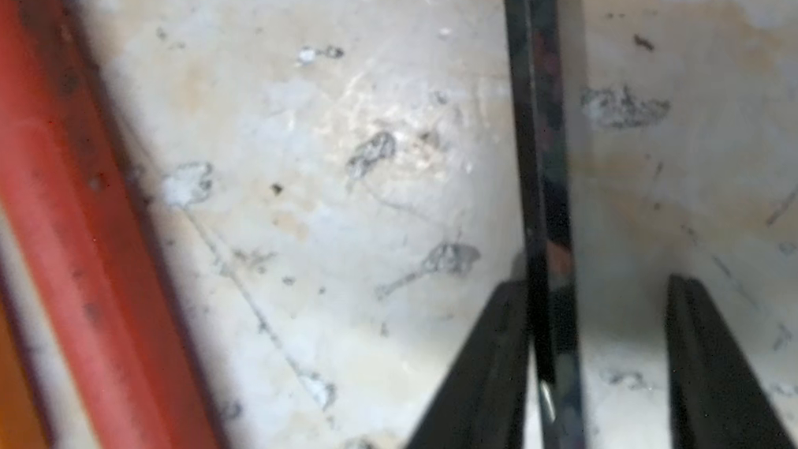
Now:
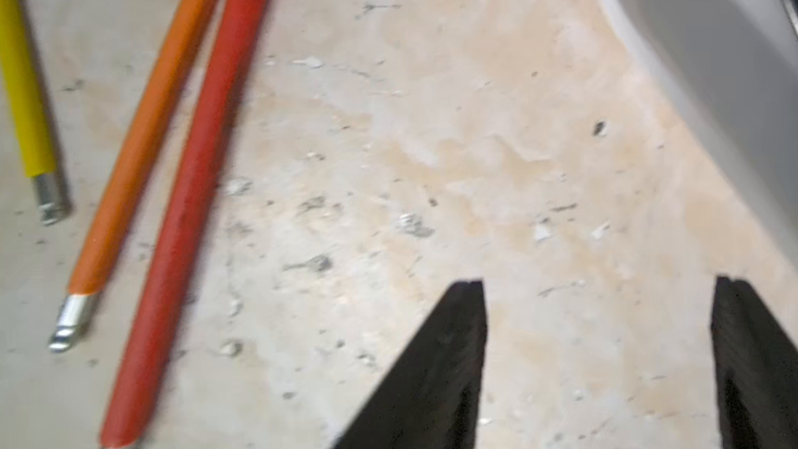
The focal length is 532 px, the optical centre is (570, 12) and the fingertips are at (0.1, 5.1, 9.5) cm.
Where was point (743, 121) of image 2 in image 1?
out of view
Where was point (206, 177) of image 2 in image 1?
[104, 190]
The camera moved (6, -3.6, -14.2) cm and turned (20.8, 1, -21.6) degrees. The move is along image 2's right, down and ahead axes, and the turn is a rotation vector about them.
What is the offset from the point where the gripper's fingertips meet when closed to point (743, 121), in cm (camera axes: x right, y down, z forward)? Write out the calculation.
Same point in image 1: out of view, so can't triangulate
Depth by eye ≈ 22.0 cm
Right of the camera ≈ 7.1 cm
Down from the camera ≈ 4.2 cm
Offset = (right, down, depth) - fingertips = (7.1, 4.2, 22.0) - (0.1, 5.1, 9.5) = (7.0, -0.9, 12.5) cm
Would closing now pinch that exact spot? no
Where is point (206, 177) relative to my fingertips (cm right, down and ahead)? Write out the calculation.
Same point in image 1: (104, 190)
Lens distortion: small
With the camera's turn undone = (104, 190) rotated by (-20.8, -1, 21.6) degrees = (-58, 206)
Parallax in x = -58 - 206 = -264 px
Pixels from centre = -58 - 570 = -628 px
Depth = (focal length * move right - pixels from centre * move ahead) / parallax = (532 * 6 - (-628) * (-14.2)) / (-264) = (3192 - 8917.6) / (-264) = -5725.6 / (-264) = 21.7 cm
Right of the camera ≈ -14.9 cm
Down from the camera ≈ 6.3 cm
Offset = (right, down, depth) - fingertips = (-14.9, 6.3, 21.7) - (0.1, 5.1, 9.5) = (-15.0, 1.2, 12.2) cm
Would closing now pinch that exact spot? no
